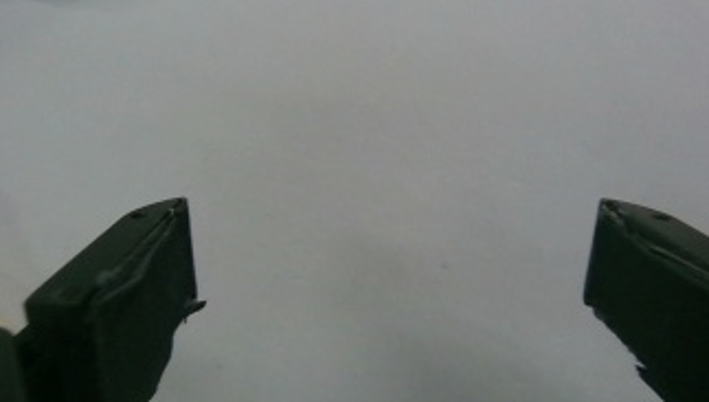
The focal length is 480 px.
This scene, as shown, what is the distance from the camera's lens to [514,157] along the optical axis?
7.17 inches

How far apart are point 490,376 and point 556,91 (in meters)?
0.123

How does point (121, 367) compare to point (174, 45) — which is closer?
point (121, 367)

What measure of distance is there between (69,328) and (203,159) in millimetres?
117

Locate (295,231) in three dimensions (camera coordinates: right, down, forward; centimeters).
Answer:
(-2.0, 1.0, 16.0)

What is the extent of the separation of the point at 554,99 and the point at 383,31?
0.079 metres

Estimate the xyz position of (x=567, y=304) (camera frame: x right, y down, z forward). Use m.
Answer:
(0.068, 0.033, 0.154)

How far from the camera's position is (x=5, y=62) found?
19.0cm

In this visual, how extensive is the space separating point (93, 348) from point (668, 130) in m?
0.214

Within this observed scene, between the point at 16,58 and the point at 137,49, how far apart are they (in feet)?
0.157

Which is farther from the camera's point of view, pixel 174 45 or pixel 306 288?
pixel 174 45

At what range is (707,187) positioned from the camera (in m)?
0.181

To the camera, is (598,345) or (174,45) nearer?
(598,345)

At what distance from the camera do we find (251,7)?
21.6 centimetres

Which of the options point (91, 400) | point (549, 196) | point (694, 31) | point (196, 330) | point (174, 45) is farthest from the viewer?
point (694, 31)

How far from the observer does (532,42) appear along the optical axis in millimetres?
215

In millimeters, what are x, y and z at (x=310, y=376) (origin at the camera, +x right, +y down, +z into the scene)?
(-13, 50, 137)

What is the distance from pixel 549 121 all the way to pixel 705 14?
11.9cm

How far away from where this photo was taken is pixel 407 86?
0.197 meters

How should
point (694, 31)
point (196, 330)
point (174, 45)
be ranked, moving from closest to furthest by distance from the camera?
point (196, 330) → point (174, 45) → point (694, 31)

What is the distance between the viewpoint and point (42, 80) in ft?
0.613

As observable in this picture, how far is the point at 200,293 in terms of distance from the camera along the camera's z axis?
14.7cm

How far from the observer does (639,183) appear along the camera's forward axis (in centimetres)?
18.0
